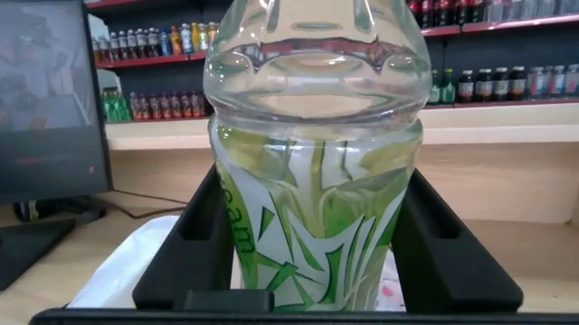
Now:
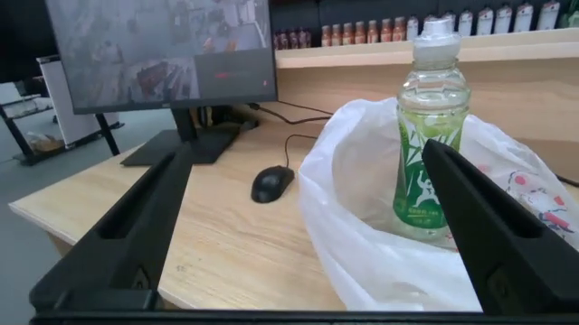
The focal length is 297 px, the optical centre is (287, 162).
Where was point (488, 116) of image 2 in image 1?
hidden
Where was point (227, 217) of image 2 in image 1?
out of view
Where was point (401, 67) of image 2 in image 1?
hidden
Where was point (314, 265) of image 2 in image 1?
out of view
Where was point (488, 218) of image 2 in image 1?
on the gripper
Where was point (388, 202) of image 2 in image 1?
out of view
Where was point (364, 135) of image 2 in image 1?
hidden
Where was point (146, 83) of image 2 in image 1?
out of view
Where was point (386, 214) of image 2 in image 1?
out of view
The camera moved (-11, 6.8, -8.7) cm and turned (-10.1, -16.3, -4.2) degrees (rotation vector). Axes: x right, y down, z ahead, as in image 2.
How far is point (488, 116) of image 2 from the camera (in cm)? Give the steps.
In image 1: hidden, so can't triangulate
Depth ≈ 54.6 cm
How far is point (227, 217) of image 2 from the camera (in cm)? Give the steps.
In image 1: out of view, so can't triangulate
Depth ≈ 43.9 cm
